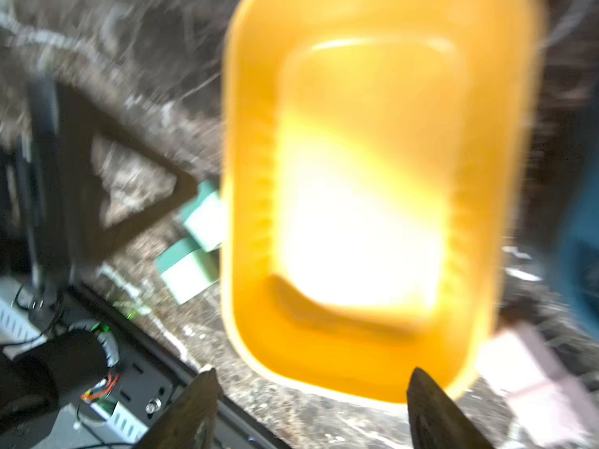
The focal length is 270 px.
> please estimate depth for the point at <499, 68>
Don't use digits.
Six inches
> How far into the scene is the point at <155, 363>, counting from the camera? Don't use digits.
Twelve inches
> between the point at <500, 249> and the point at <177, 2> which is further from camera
The point at <177, 2>
